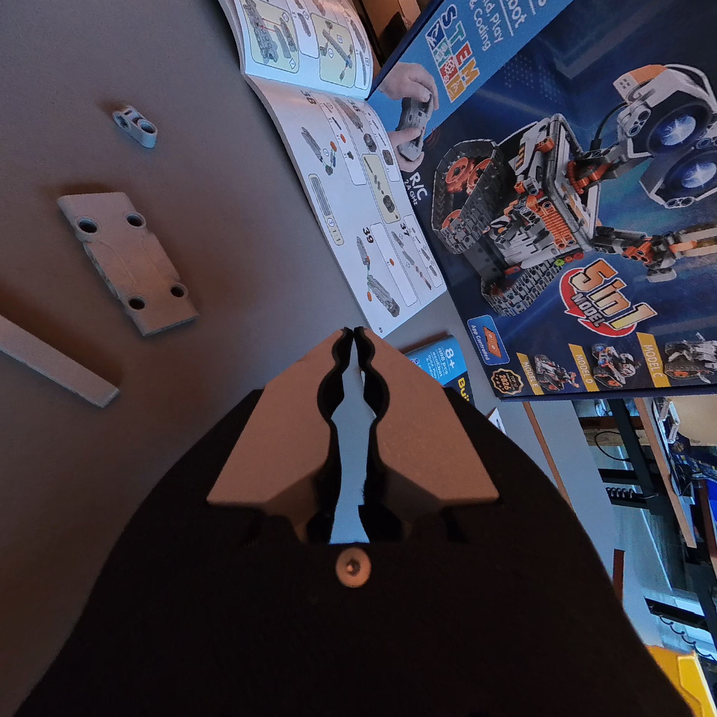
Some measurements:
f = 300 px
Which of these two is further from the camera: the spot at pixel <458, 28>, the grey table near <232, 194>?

the spot at pixel <458, 28>

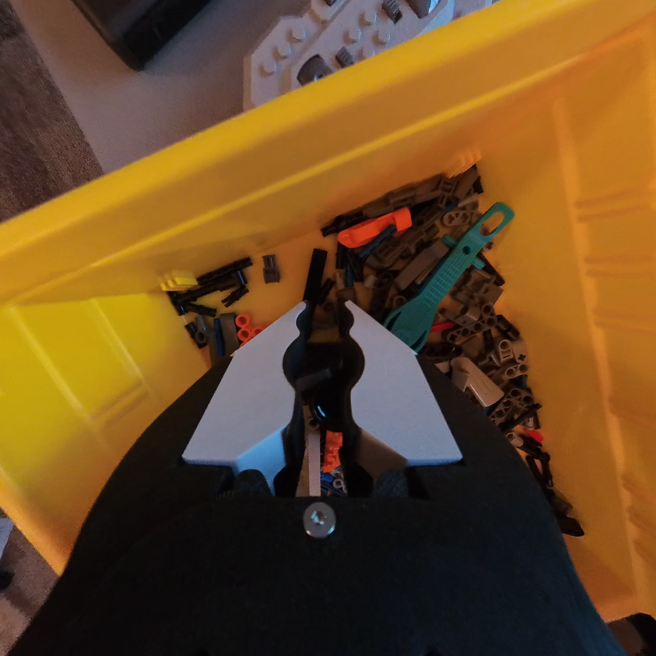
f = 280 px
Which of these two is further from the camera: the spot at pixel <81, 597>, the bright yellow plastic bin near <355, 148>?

the bright yellow plastic bin near <355, 148>

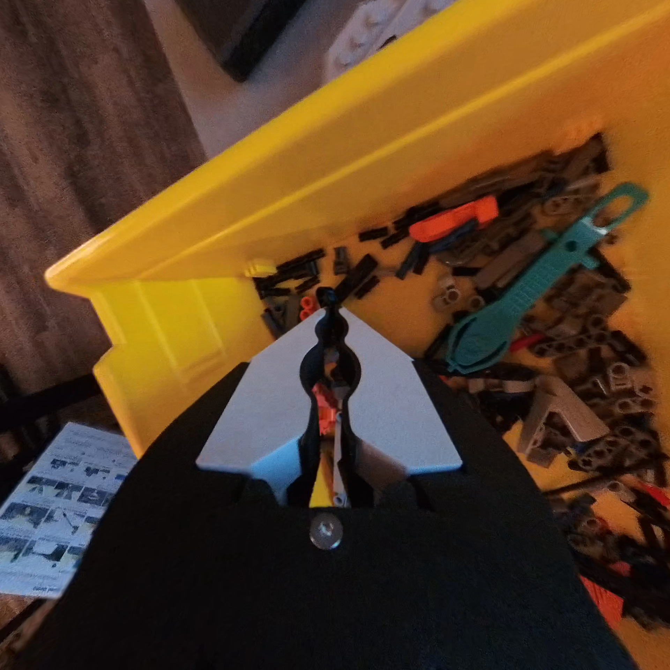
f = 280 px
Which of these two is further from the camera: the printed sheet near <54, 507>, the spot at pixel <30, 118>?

the spot at pixel <30, 118>

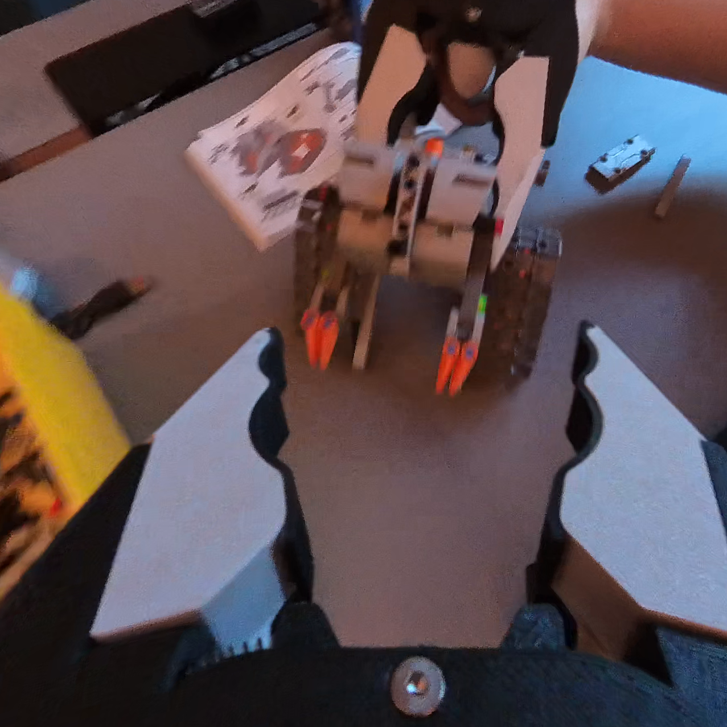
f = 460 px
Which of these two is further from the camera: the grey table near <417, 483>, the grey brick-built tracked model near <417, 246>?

the grey table

